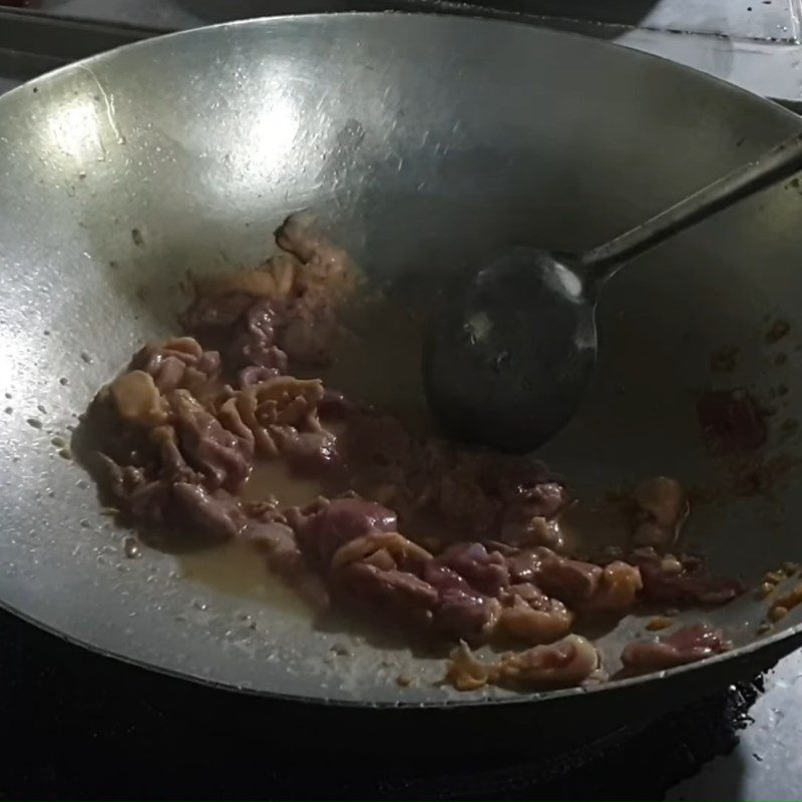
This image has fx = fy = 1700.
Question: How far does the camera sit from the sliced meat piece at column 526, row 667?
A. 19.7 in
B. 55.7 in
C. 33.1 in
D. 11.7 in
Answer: C.

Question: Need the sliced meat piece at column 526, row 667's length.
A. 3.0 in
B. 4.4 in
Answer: A.

